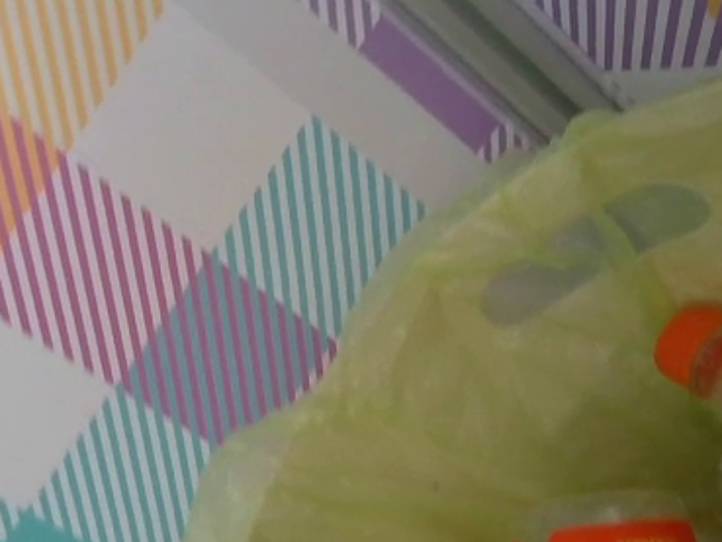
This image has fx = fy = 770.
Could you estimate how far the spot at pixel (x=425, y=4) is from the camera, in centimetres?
About 37.8 centimetres.
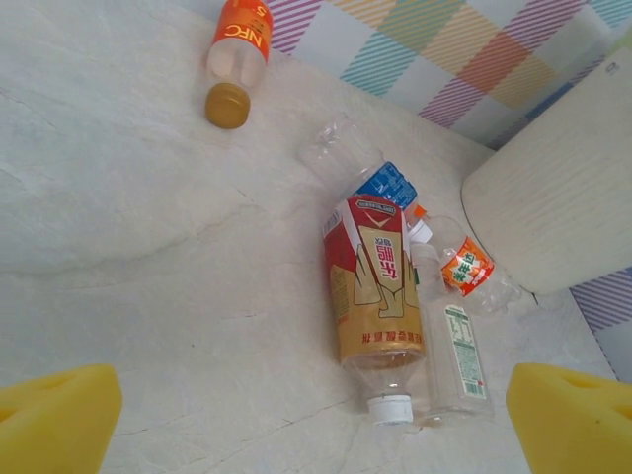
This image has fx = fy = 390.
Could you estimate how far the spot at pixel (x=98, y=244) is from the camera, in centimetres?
About 25.4 centimetres.
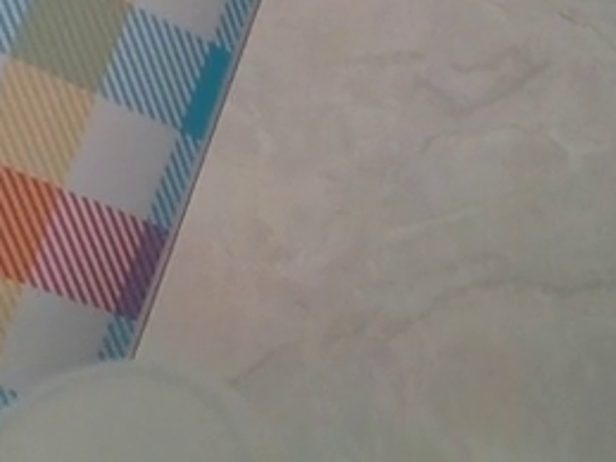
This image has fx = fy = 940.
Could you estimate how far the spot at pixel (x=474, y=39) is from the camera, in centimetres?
About 54.9 centimetres.
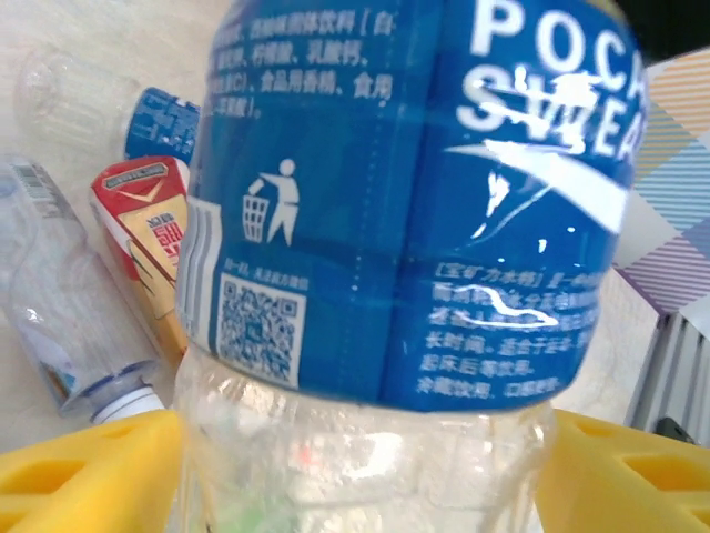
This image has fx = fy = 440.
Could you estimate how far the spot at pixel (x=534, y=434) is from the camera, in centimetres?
About 7.9 centimetres.
